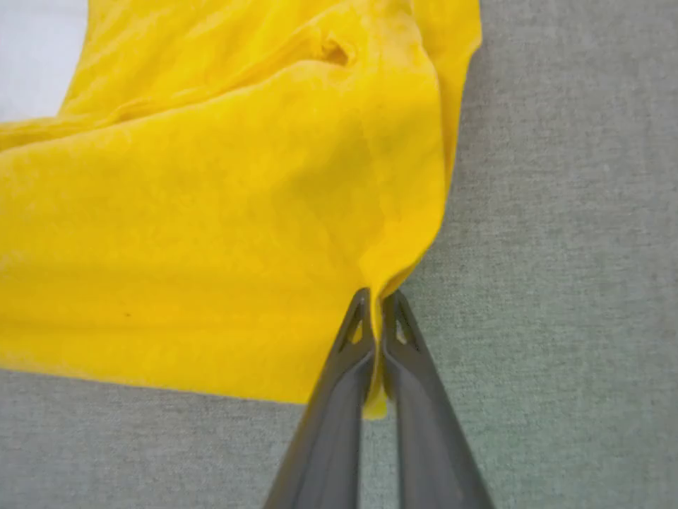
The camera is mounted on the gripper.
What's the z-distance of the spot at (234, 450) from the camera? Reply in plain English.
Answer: Somewhere near 11.4 centimeters.
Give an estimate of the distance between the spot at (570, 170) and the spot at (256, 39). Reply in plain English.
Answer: Around 11.1 centimeters.
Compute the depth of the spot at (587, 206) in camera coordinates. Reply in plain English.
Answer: 10.0 centimeters.
